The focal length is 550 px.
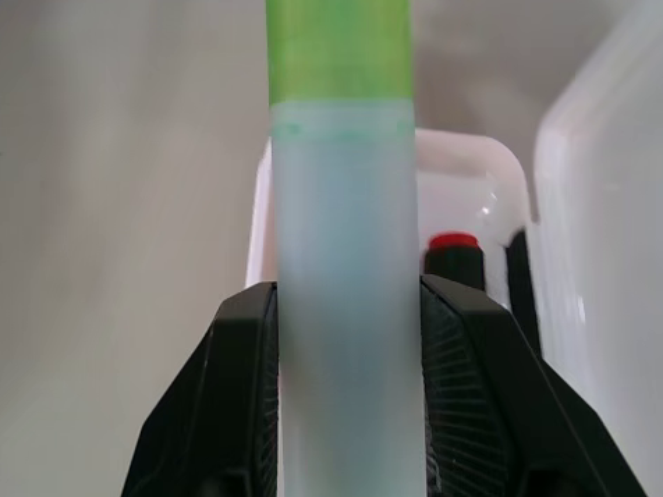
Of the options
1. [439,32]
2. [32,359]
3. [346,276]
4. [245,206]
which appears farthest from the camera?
[439,32]

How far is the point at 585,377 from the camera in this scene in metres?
0.17

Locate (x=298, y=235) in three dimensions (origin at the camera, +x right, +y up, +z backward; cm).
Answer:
(-0.6, 0.2, -9.2)

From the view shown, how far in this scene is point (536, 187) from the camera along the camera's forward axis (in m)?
0.20

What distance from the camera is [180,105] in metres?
0.19

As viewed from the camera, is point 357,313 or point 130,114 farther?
point 130,114

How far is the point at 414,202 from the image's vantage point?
9.6cm

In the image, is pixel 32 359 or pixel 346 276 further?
pixel 32 359

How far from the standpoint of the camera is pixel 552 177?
0.20 m

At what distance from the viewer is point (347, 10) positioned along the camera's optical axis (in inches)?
3.56

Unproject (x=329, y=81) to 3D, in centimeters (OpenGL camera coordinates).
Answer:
(0.0, 2.8, -9.1)

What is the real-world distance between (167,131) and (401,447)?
137mm

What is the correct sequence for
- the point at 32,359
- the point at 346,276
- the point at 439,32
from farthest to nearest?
the point at 439,32 > the point at 32,359 > the point at 346,276

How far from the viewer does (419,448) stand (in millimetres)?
97

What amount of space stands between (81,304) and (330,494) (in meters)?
0.10

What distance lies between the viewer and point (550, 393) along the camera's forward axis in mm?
65

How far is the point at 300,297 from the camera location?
92mm

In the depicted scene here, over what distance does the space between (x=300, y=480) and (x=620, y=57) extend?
0.16 metres

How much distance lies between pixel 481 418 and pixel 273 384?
0.096 ft

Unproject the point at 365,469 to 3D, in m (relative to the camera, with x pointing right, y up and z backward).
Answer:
(0.006, -0.038, -0.094)

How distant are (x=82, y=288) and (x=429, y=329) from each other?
0.12 metres

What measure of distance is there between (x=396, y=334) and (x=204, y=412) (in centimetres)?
3.9
